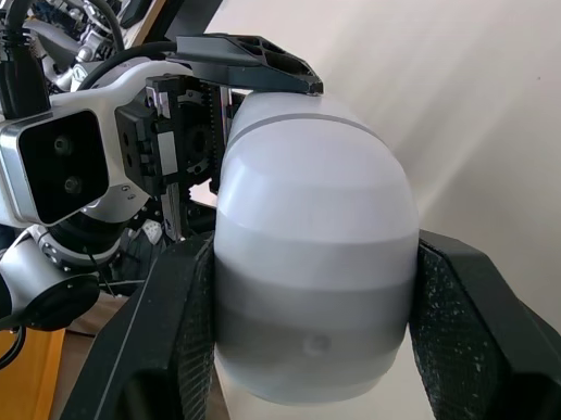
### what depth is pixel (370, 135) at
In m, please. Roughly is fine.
0.09m

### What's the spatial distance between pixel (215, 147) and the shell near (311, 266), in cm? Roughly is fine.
12cm

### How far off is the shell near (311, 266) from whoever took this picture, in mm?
76mm

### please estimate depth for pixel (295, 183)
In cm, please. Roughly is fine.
8cm

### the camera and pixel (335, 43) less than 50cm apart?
yes

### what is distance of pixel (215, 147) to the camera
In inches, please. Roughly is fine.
7in

